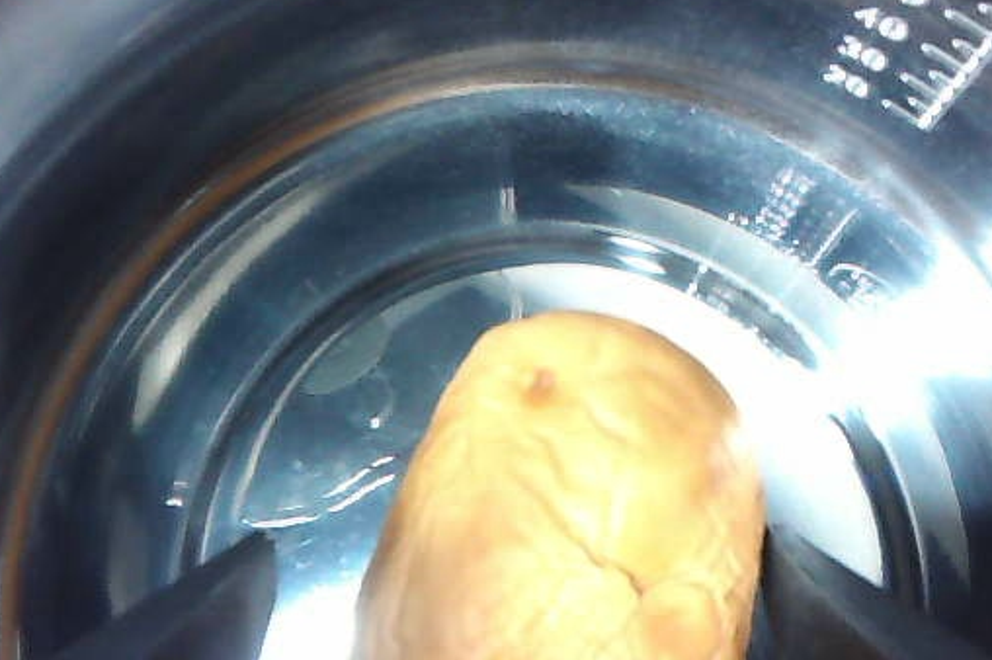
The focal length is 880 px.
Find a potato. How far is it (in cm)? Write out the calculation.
Location: (555, 598)
Edges: (379, 547), (746, 633)
Span in pixels = √((746 − 379)² + (633 − 547)²) = 377 px
Actual span ≈ 4.6 cm
Distance = focal length × actual span ÷ span in pixels = 880 × 4.6 ÷ 377 = 10.7 cm
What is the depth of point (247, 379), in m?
0.18
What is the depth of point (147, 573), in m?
0.17
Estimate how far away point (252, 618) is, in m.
0.11
